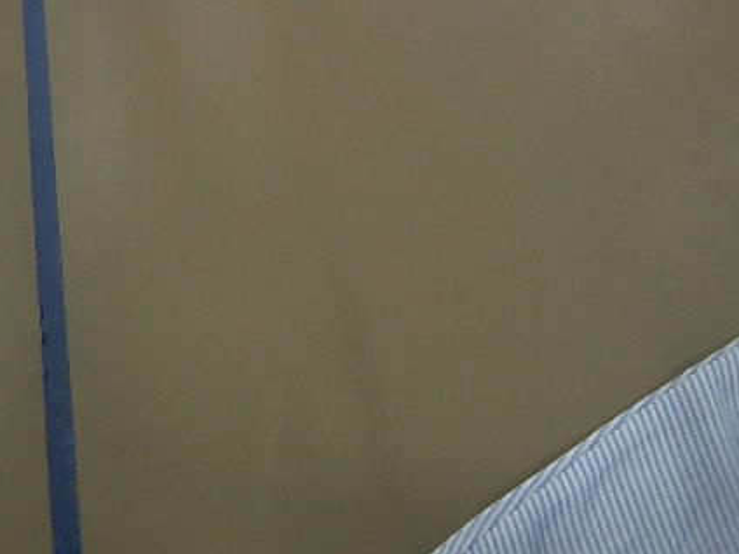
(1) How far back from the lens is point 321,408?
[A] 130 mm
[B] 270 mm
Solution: [B] 270 mm
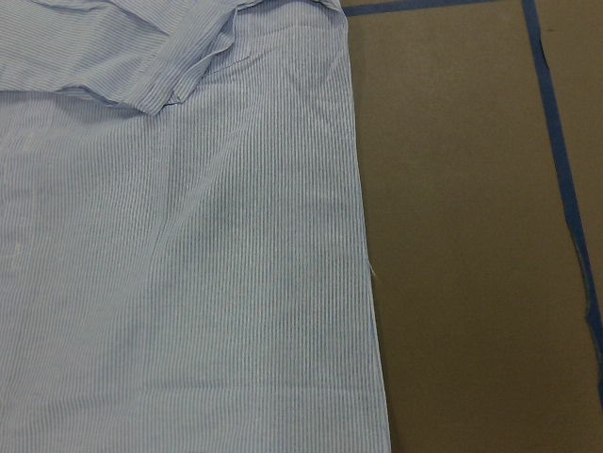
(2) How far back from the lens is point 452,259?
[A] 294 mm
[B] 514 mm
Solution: [A] 294 mm
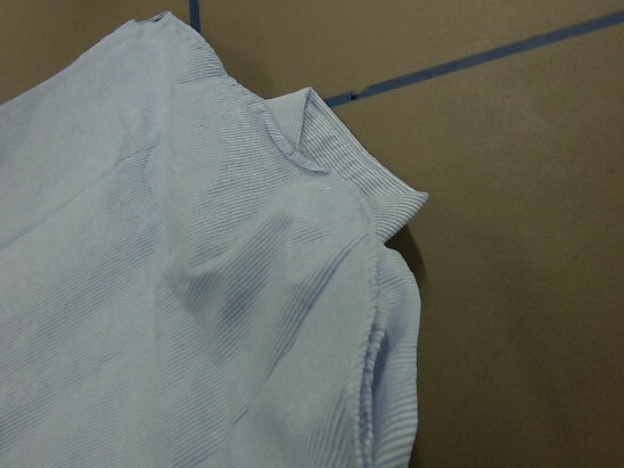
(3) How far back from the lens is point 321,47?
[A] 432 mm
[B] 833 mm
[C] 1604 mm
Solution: [A] 432 mm
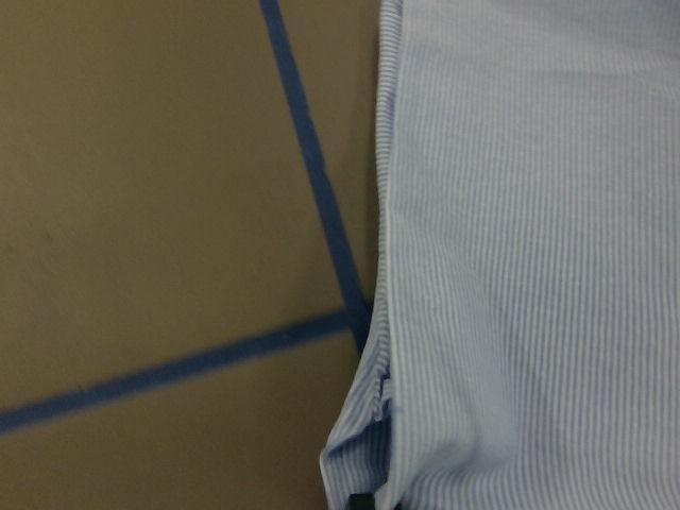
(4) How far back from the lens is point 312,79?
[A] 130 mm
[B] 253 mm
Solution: [B] 253 mm
